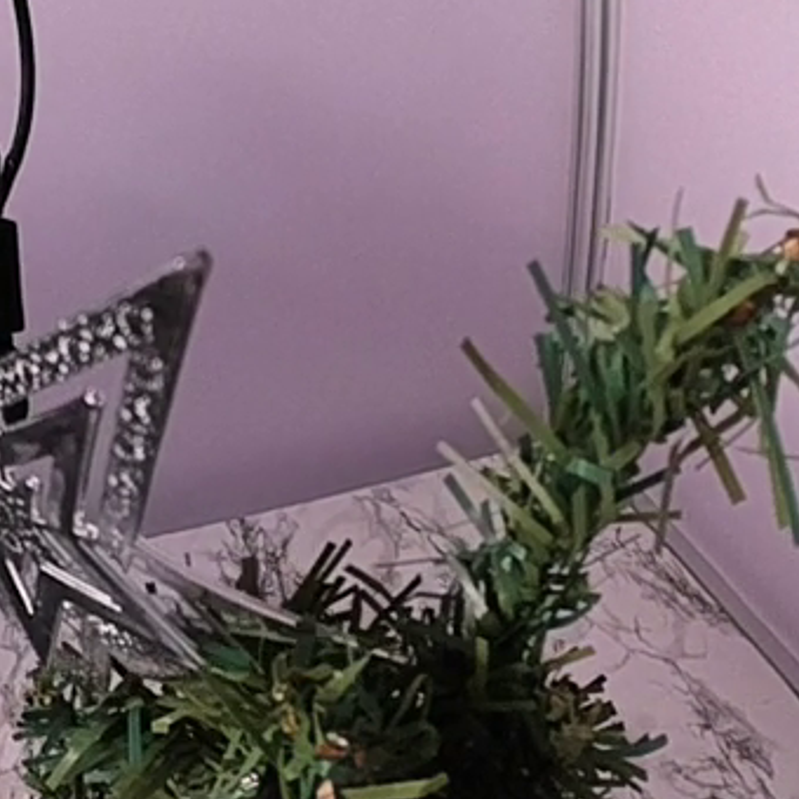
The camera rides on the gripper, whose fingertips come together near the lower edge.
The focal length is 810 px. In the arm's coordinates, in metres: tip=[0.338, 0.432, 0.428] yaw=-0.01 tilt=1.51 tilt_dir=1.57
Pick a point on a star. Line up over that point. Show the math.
Star: pixel (48, 513)
Where the gripper would land: (322, 777)
Offset right in the picture ≈ -0.028 m
Offset up in the picture ≈ 0.009 m
Picture right, in the arm's axes = (cos(yaw), sin(yaw)) = (cos(-0.01), sin(-0.01)) = (1.000, -0.010)
Picture up, in the arm's axes = (-sin(yaw), cos(yaw)) = (0.010, 1.000)
Move = offset right × picture right + offset up × picture up = -0.028 × (1.000, -0.010) + 0.009 × (0.010, 1.000) = (-0.028, 0.009) m
Target = tip + move = (0.338, 0.432) + (-0.028, 0.009) = (0.310, 0.441) m
Length of the move = √((-0.028)² + 0.009²) = 0.029 m
Lined up before the move (within 0.02 m)? 0.029 ≥ 0.02, so no
